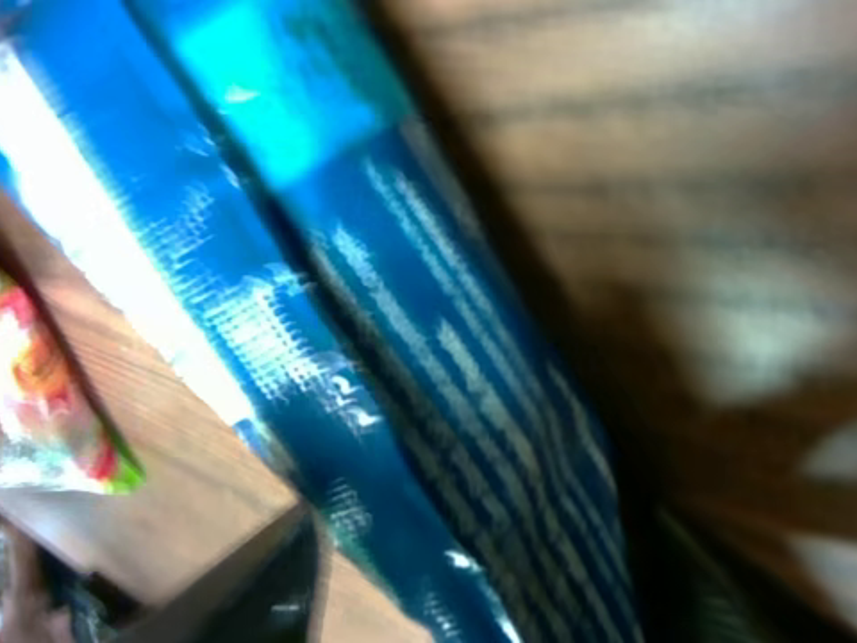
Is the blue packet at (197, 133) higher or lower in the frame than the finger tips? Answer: Higher.
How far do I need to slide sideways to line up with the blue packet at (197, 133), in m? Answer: Left 0.029 m.
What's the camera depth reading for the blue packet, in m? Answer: Roughly 0.059 m.
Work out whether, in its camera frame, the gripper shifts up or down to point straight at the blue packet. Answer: Up.
